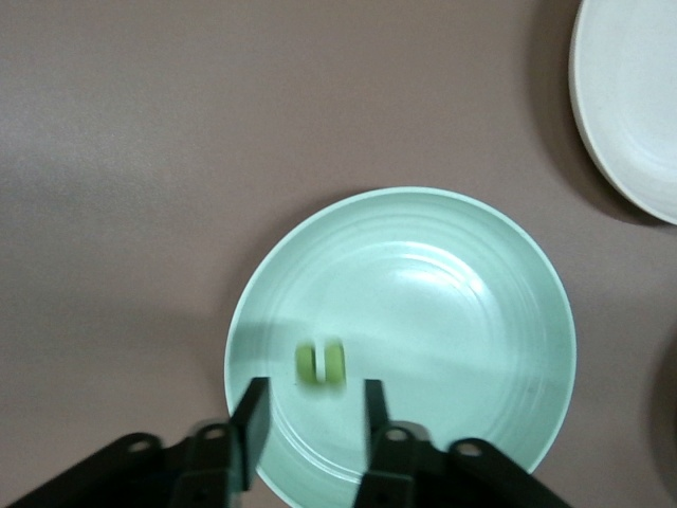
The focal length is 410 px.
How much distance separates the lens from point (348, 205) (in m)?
0.21

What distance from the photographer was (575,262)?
10.22 inches

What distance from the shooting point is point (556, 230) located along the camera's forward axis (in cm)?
25.6

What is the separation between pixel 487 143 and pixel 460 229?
57 millimetres

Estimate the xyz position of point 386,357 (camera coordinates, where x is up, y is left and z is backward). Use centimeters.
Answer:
(-5.9, -2.7, -24.4)

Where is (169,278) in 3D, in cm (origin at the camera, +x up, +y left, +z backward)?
(-1.2, 9.8, -23.2)

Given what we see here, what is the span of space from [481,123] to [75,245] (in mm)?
243

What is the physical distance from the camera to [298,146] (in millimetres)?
234

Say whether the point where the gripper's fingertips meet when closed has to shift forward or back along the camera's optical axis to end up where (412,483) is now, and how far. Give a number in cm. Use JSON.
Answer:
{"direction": "back", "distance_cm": 7.4}

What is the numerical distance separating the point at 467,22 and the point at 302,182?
0.446 ft

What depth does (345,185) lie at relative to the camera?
23.9 centimetres

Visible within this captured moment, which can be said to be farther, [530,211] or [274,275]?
[530,211]

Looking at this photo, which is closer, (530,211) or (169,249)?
(169,249)

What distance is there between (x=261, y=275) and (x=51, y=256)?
0.12 m

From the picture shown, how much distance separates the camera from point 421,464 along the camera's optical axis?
108 millimetres

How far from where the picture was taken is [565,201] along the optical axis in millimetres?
256

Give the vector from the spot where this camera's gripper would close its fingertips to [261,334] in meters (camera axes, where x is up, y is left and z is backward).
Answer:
(0.020, 0.034, -0.063)

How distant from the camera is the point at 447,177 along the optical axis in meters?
0.25

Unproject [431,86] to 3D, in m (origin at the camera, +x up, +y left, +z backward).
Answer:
(0.101, -0.052, -0.240)

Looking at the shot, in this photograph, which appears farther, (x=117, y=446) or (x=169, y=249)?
(x=169, y=249)

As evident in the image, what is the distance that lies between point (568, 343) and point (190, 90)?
0.26 m

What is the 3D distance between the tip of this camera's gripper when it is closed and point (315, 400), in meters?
0.08

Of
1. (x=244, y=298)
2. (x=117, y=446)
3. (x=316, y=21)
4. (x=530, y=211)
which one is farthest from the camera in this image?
(x=530, y=211)

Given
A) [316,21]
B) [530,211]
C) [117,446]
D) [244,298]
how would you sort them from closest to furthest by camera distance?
1. [117,446]
2. [244,298]
3. [316,21]
4. [530,211]

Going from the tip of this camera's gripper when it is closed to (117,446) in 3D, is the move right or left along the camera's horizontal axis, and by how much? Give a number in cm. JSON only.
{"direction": "left", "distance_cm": 5.0}

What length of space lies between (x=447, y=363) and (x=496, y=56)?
0.19 metres

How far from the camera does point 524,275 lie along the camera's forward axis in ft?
0.78
